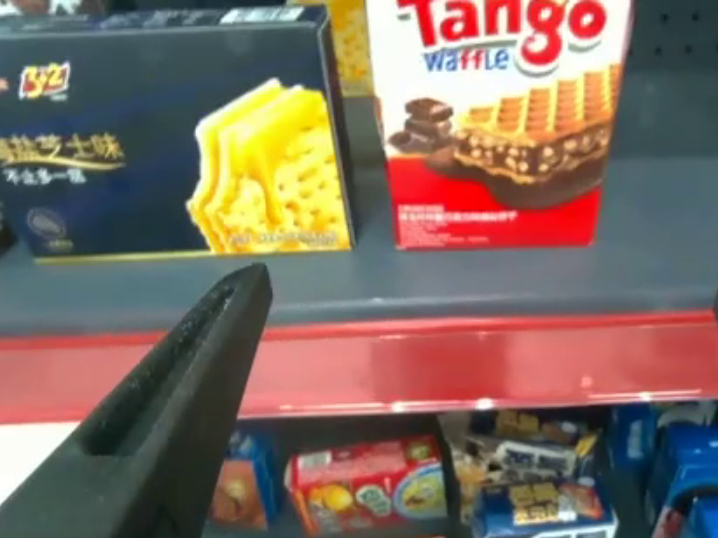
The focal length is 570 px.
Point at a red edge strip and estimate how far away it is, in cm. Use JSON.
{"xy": [421, 365], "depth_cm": 26.1}
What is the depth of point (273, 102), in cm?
23.2
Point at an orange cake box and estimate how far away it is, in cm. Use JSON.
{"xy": [364, 486], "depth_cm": 58.8}
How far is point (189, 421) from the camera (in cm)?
8.7
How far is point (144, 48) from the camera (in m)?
0.219
